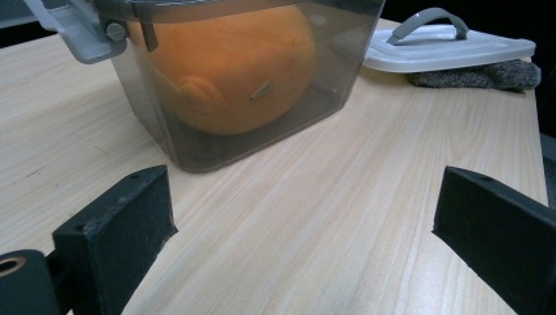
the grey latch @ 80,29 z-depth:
14.9 cm
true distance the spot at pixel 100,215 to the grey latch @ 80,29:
13.6 cm
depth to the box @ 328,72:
24.4 cm
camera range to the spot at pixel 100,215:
6.0 cm
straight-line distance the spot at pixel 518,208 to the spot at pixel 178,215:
18.1 cm
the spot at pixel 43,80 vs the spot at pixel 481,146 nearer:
the spot at pixel 481,146
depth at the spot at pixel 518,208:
6.9 cm
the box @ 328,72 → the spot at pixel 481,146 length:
16.7 cm
